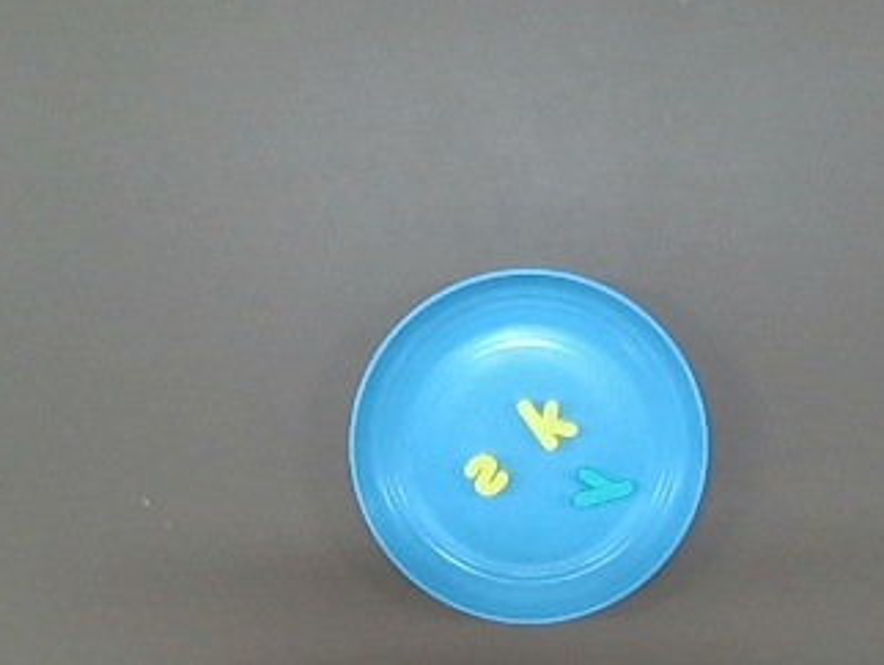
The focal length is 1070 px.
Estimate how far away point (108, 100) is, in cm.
59.8
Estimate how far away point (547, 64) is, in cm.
58.8
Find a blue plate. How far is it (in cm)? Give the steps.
Position in the image: (525, 441)
Edges: (350, 446), (706, 446)
Span in the image = 706 - 350 = 356 px
True span: about 19.7 cm
Distance from the camera = focal length * true span / span in the image = 1070 * 19.7 / 356 = 59.2 cm
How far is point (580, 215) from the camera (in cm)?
59.7
